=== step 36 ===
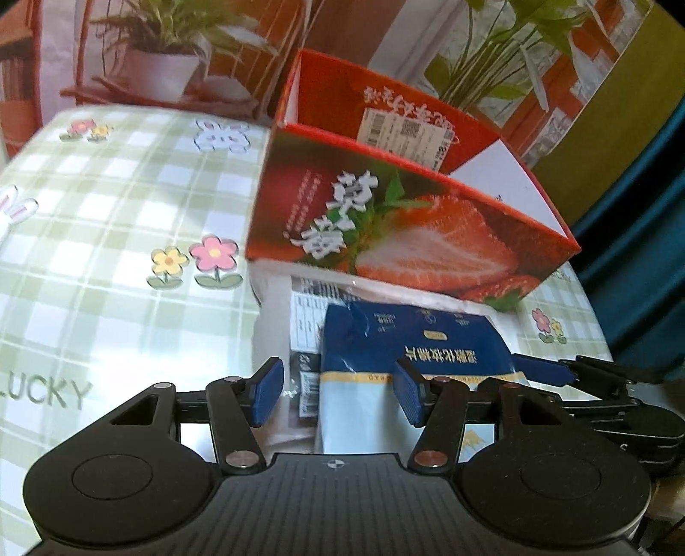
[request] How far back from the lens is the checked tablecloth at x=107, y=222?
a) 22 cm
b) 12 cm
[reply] a)
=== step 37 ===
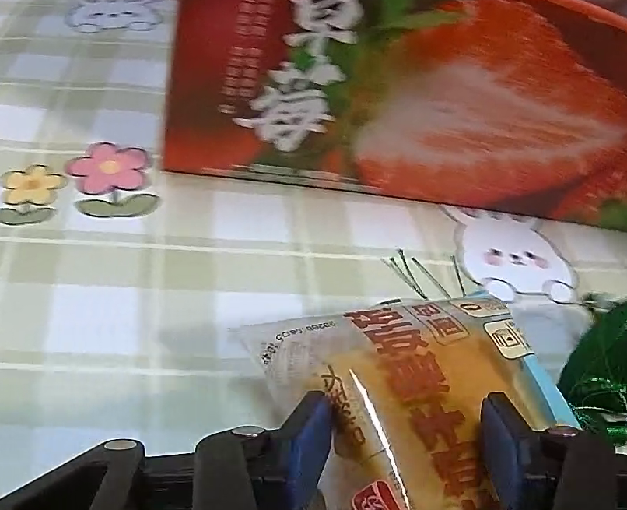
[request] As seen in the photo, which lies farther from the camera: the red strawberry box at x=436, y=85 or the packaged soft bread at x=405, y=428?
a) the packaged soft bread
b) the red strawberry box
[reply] b)
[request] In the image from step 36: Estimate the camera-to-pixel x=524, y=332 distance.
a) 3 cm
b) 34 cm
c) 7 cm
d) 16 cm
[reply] b)
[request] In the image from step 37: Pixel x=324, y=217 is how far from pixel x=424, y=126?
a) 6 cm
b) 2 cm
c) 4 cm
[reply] a)
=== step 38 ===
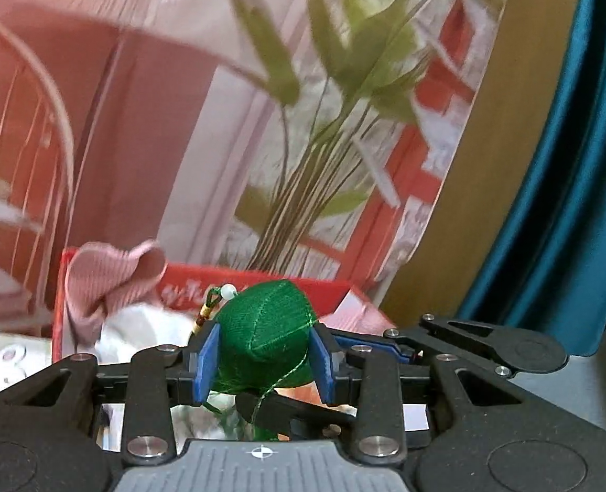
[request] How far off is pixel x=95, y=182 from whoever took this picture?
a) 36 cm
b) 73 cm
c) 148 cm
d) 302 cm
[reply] a)
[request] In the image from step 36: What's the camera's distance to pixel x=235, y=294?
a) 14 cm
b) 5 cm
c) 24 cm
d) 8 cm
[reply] c)
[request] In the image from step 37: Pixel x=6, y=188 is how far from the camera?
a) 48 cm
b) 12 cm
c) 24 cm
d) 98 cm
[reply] c)
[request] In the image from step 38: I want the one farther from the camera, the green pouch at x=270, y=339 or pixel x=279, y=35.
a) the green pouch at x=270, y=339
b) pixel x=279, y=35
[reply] b)
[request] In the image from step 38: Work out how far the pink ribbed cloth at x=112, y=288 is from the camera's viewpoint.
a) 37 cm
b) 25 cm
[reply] b)
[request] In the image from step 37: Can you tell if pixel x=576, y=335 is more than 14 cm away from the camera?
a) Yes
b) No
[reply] a)
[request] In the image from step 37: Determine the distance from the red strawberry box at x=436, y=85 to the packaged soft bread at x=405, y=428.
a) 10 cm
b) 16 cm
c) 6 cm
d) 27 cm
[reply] b)
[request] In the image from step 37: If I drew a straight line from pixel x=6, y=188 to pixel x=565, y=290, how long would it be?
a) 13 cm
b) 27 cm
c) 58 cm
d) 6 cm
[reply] b)
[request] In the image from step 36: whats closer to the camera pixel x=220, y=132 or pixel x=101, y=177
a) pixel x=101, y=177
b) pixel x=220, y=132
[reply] a)
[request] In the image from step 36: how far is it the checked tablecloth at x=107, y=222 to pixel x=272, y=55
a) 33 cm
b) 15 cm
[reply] a)
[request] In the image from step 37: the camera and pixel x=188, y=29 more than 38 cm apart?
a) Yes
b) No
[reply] b)
